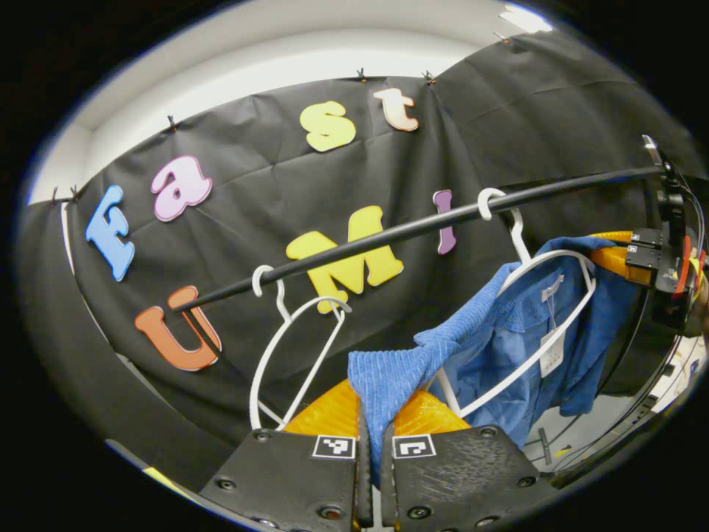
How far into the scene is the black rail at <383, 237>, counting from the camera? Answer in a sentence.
Its depth is about 9.5 inches.

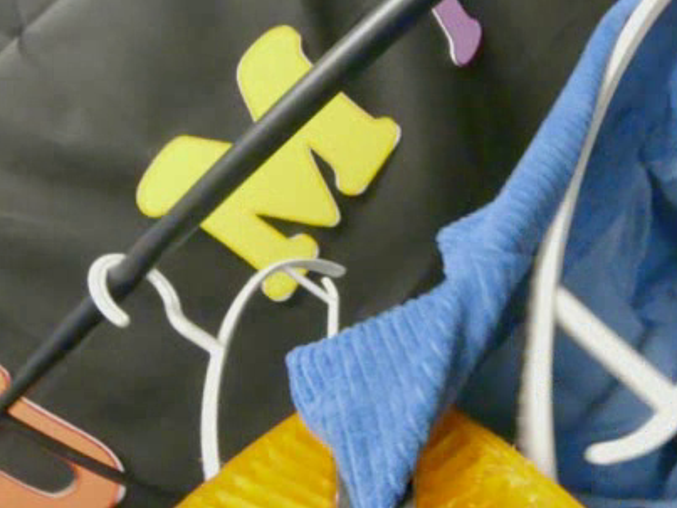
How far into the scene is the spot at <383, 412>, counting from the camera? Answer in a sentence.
Its depth is about 4.7 inches.

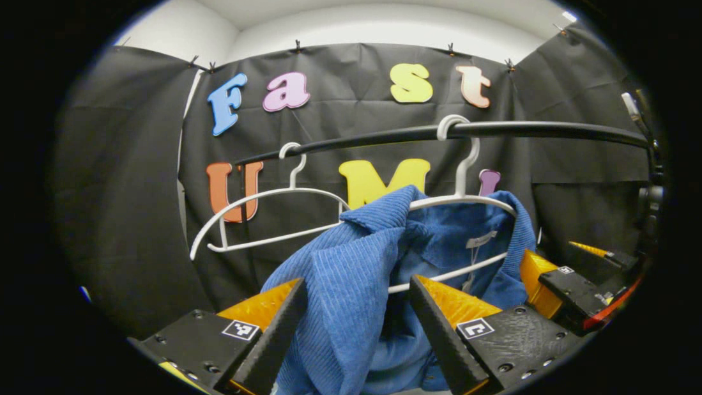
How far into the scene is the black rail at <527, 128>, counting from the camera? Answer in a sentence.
Its depth is about 4.9 inches.

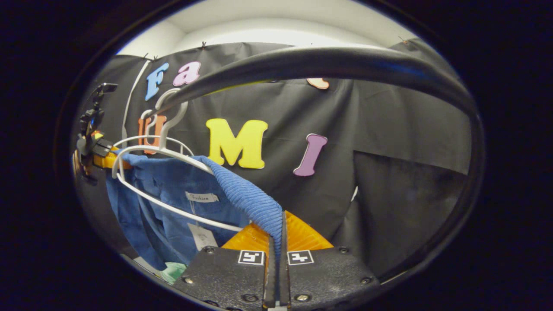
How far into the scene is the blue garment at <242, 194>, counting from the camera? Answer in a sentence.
Its depth is about 4.6 inches.

